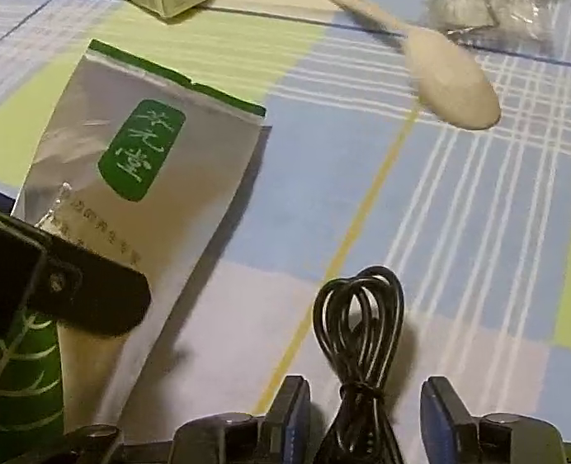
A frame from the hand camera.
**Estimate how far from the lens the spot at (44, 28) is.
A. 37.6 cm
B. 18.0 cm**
A

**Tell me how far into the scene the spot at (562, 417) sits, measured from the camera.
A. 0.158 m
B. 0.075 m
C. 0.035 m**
A

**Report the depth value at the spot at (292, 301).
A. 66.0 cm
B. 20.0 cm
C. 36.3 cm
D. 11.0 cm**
B

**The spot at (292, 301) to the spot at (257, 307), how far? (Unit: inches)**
0.4 in

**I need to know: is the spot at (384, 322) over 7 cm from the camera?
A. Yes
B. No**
A

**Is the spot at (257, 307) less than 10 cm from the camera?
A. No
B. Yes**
A

